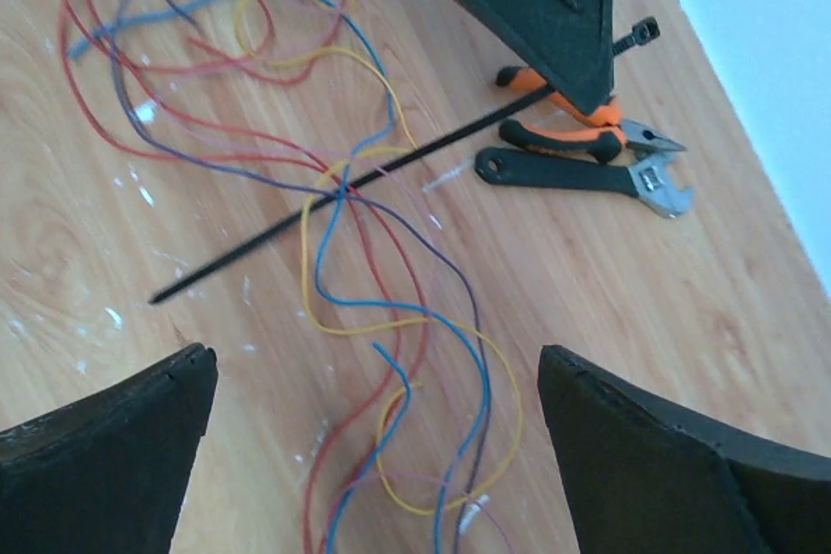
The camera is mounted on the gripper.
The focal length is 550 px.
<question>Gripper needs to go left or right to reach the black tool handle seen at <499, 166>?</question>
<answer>Right</answer>
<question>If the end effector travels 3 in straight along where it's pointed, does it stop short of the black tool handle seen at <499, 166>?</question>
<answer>Yes</answer>
